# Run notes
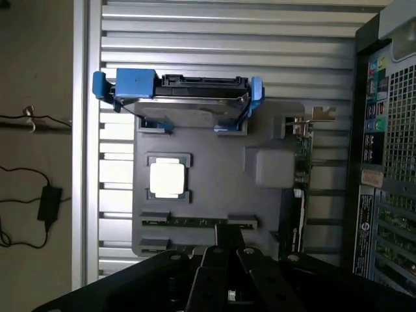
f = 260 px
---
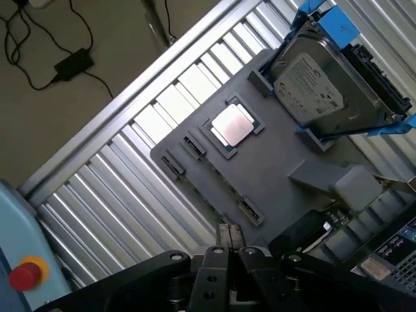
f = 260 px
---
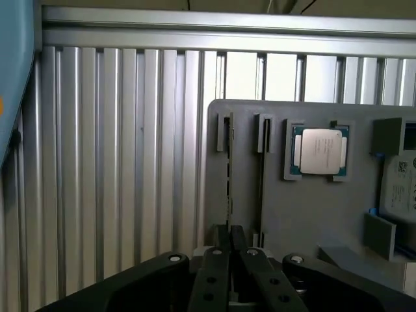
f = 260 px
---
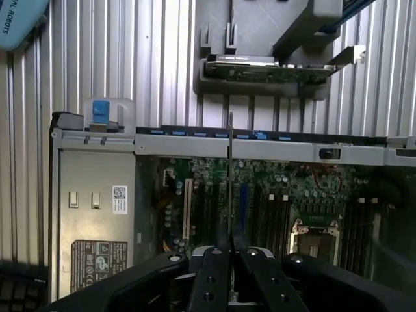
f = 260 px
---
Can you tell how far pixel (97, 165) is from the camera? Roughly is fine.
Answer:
9 inches.
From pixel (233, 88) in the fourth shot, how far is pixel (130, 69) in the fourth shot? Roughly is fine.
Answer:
6 inches.
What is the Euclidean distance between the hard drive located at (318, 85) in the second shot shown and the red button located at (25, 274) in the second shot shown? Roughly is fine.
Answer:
14 inches.
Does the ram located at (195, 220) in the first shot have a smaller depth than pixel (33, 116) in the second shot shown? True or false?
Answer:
True.
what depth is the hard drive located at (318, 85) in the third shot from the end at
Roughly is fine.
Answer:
9 inches.
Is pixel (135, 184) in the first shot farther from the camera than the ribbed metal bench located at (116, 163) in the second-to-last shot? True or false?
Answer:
True.
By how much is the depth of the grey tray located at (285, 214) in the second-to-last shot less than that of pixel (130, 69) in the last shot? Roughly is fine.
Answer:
5 inches.
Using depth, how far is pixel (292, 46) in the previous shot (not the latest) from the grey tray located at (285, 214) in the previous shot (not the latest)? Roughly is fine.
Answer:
7 inches.
